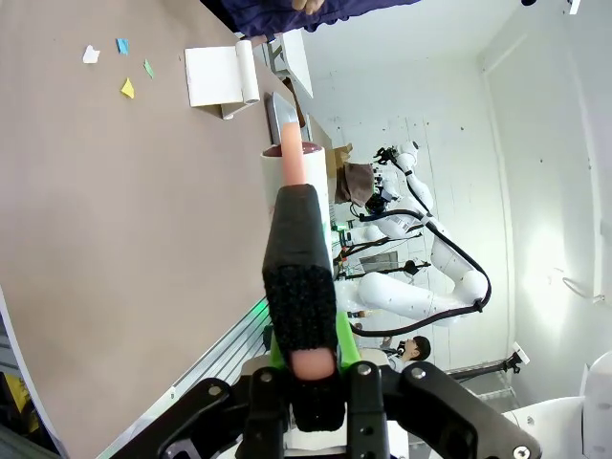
1. Give me the depth of the surface at [564, 249]. Give it in cm.
252 cm
2. I want to know how far the surface at [578, 120] is from the camera. Give it in cm.
201 cm
3. The surface at [603, 246] is less than 400 cm from camera, true? Write 1 for yes and 0 for no.
1
4. Estimate the camera's range to the surface at [546, 200]. Give it in cm.
278 cm
5. In this picture, how far from the camera is the surface at [224, 315] (cm)?
52 cm
6. Can you measure the surface at [508, 401] to the surface at [564, 249] (cm)?
199 cm
